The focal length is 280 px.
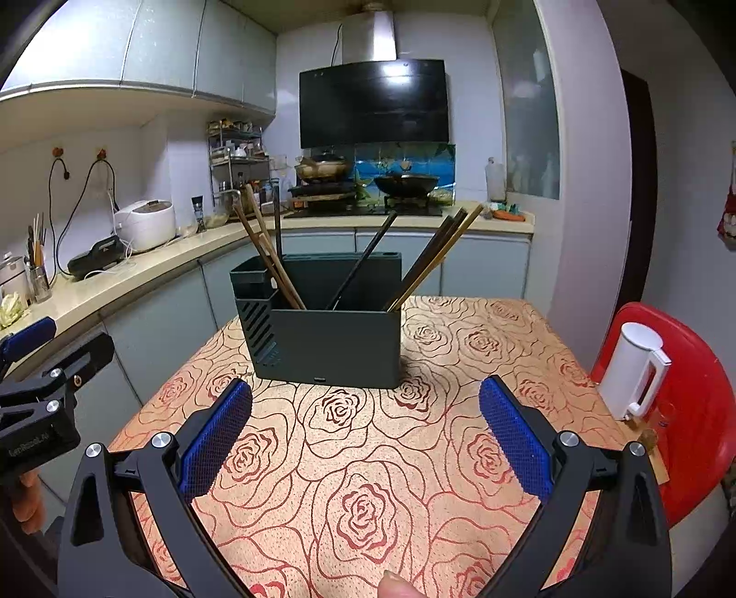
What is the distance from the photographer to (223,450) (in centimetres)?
7.9

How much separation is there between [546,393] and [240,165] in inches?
66.88

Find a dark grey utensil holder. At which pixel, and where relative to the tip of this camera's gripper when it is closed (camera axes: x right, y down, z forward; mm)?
(331, 341), offset (-42, 10, 209)

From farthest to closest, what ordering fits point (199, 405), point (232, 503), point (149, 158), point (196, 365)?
point (149, 158) > point (196, 365) > point (199, 405) > point (232, 503)

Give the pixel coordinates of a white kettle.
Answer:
(635, 368)

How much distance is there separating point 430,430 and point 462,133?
1611mm

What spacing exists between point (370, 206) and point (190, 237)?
2.960 ft

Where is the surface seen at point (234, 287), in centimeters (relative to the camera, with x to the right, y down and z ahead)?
(-16.7, -2.0, 33.4)

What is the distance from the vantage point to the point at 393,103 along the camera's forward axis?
4.115ft

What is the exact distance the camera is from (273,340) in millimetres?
352

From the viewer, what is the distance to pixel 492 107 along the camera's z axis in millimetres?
1237

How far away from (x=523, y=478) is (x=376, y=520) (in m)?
0.191

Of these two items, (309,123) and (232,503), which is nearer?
(232,503)

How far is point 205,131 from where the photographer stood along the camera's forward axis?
114.2 cm

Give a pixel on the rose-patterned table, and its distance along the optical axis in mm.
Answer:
(368, 460), 258 mm

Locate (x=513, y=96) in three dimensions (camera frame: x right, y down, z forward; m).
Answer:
(0.756, -1.055, 1.016)

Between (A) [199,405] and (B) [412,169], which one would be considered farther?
(B) [412,169]

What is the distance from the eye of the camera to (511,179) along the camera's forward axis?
1286 millimetres

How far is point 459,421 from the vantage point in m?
0.298

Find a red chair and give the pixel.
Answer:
[690,414]

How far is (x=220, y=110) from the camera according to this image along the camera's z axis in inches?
43.36
